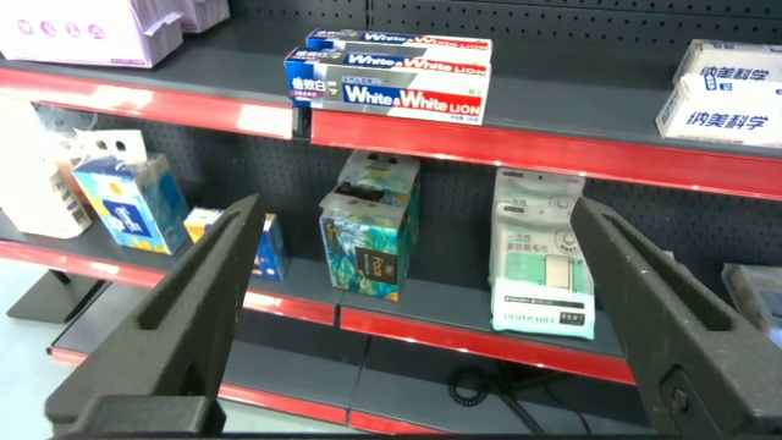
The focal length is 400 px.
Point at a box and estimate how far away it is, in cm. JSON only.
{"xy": [131, 190], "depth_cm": 69.9}
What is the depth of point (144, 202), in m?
0.711
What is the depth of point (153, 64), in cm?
52.0
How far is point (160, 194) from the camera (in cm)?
74.3
